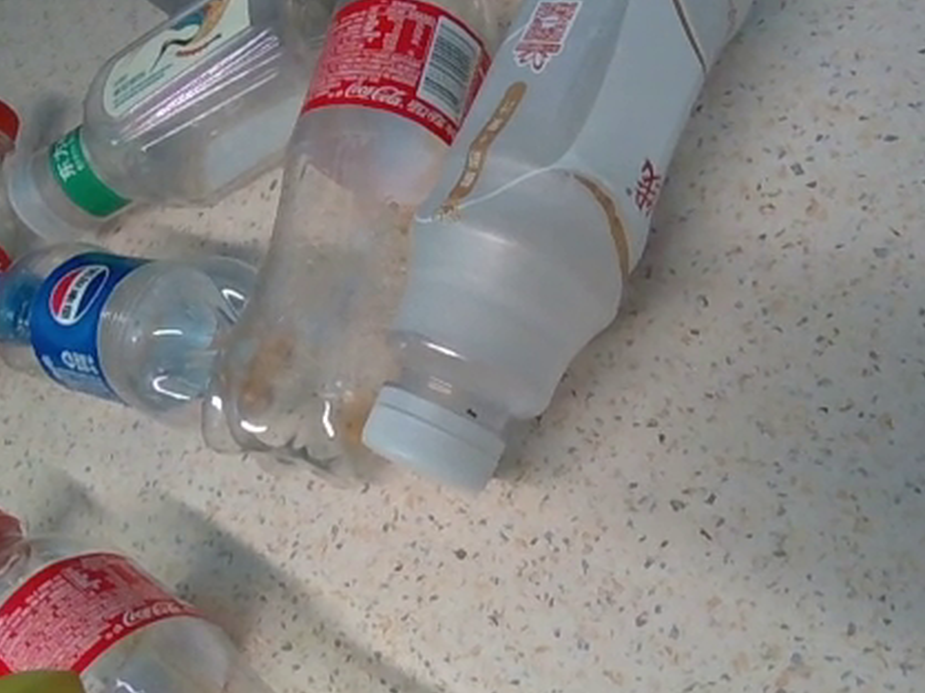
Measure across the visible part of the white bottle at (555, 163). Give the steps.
Physical span ≈ 6.0 cm
Endpoints: (465, 124), (654, 207)
Span in the image = √((654 − 465)² + (207 − 124)²) = 206 px
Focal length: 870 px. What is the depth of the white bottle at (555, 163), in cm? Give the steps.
Depth = focal length × physical span ÷ span in the image = 870 × 6.0 ÷ 206 = 25.3 cm
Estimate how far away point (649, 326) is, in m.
0.276
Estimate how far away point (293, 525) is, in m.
0.308
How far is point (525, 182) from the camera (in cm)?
23.6
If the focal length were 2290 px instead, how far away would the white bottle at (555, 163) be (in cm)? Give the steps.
Depth = focal length × physical span ÷ span in the image = 2290 × 6.0 ÷ 206 = 66.7 cm
